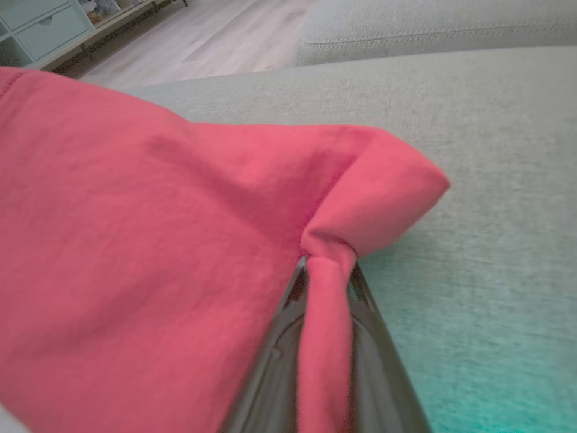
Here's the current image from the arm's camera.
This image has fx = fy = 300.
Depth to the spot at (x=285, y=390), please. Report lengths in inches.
I'd estimate 2.3 inches.

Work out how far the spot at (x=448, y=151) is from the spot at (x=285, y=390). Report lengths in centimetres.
I'd say 12.5 centimetres.

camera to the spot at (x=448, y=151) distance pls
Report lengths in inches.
5.3 inches.

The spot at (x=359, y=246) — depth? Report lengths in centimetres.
It's about 8.9 centimetres away.

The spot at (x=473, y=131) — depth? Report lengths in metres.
0.140 metres or so.

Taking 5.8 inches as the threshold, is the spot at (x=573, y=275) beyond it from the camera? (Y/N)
N.

